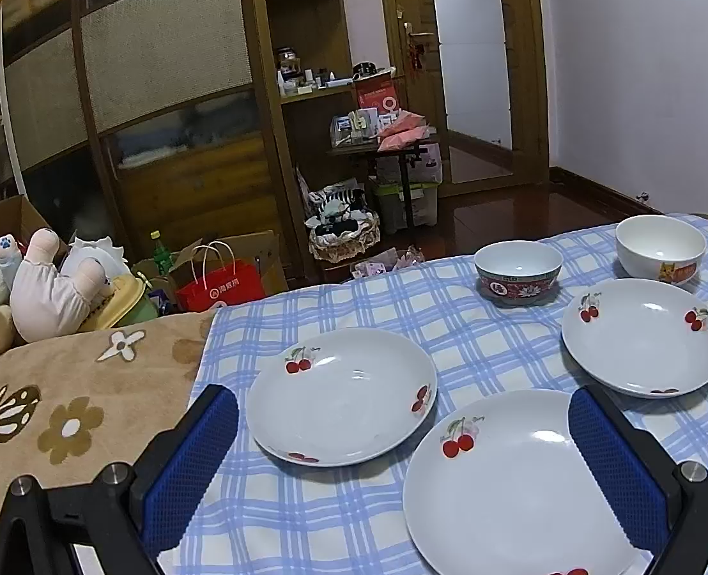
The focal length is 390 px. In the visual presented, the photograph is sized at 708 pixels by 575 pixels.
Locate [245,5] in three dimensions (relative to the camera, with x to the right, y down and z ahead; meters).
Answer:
(-0.402, -0.938, 1.048)

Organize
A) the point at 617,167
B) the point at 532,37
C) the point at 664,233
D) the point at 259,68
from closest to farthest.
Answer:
1. the point at 664,233
2. the point at 259,68
3. the point at 617,167
4. the point at 532,37

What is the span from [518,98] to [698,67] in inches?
43.56

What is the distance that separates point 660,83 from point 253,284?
5.782ft

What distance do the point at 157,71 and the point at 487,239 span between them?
58.47 inches

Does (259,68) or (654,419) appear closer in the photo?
(654,419)

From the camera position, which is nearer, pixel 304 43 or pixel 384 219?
pixel 304 43

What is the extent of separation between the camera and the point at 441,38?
173.1 cm

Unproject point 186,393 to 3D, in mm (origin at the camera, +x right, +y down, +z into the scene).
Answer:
(-199, 123, 421)

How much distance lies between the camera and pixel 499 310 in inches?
17.48

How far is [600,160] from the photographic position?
1681mm

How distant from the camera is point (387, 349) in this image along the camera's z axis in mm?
418

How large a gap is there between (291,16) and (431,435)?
1568 mm

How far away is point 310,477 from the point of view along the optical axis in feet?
1.010

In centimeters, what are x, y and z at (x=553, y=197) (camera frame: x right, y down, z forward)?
(110.5, -50.2, 195.5)

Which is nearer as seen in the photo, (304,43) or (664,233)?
(664,233)

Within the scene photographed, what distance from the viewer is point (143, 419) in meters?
0.397

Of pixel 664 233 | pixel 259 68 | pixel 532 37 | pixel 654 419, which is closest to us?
pixel 654 419

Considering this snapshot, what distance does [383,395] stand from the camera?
380mm

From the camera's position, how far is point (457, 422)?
300 millimetres

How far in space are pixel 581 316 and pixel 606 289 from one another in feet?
0.180

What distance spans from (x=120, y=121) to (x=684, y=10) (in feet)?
7.158

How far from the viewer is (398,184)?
164.2 cm
